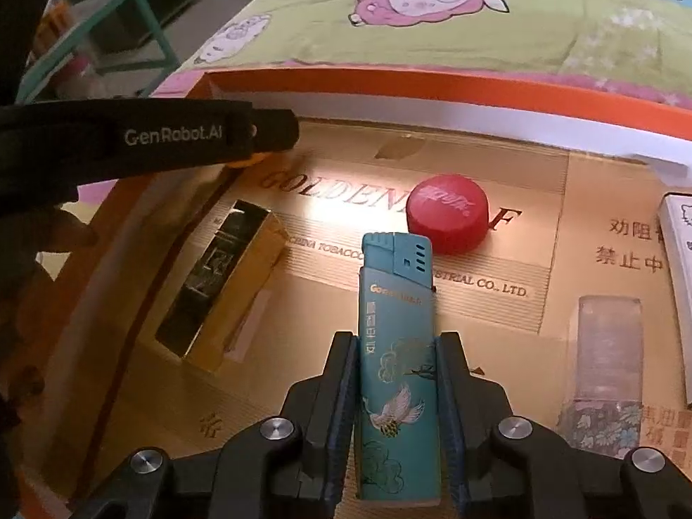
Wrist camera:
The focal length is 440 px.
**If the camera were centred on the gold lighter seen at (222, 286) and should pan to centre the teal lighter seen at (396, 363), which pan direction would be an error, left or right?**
left

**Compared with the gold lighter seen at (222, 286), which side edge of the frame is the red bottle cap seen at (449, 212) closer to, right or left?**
right

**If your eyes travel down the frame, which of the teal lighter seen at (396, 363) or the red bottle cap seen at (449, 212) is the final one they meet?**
the teal lighter

